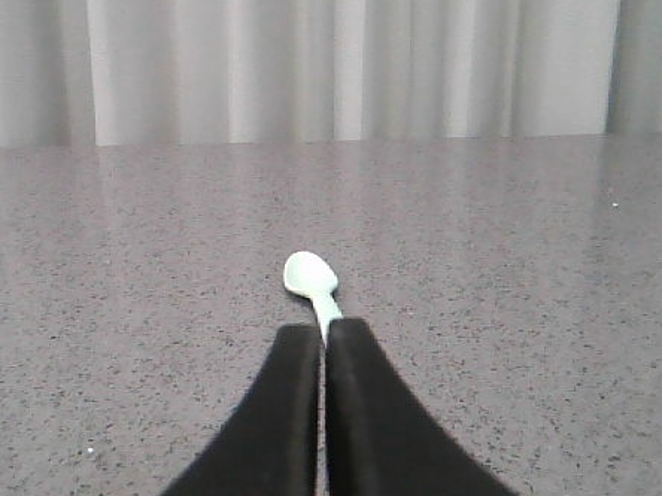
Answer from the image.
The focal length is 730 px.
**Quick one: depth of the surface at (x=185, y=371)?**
37.0 cm

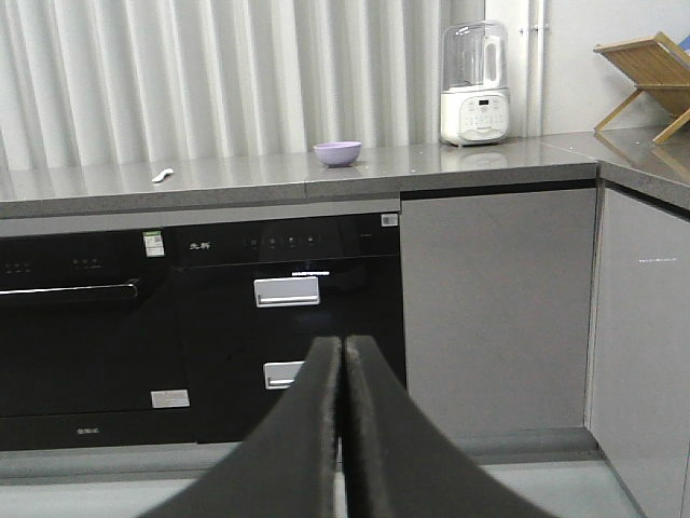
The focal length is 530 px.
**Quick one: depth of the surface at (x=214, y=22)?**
175.7 cm

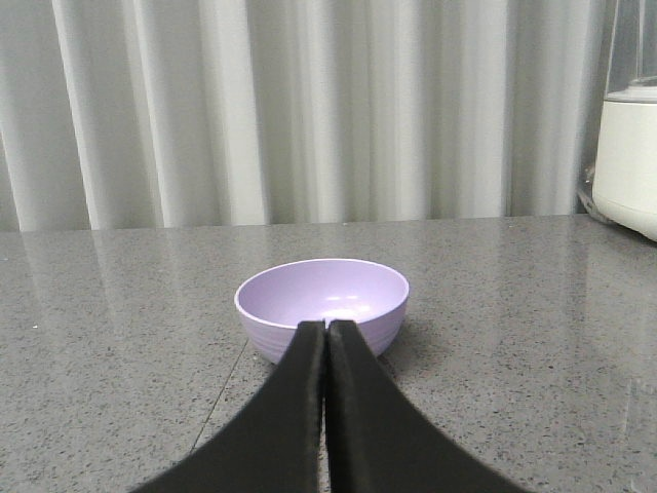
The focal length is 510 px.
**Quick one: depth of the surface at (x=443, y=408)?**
33.2 cm

